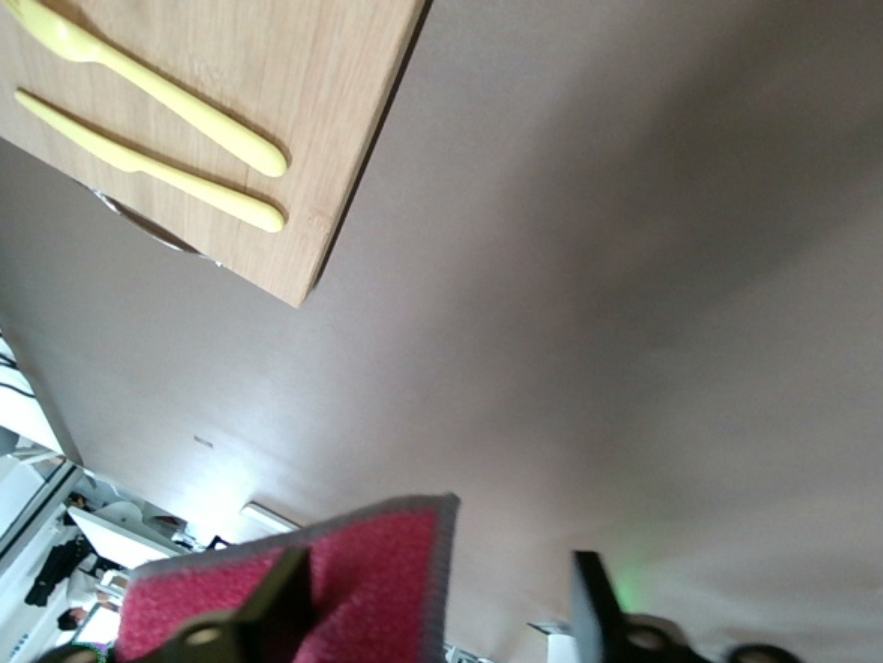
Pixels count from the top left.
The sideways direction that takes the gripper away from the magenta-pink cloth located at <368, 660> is right.
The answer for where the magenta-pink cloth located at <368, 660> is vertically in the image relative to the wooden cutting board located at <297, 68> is down.
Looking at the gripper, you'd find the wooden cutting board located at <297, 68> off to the left in this shot.
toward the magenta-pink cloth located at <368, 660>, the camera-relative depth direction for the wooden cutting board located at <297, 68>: closer
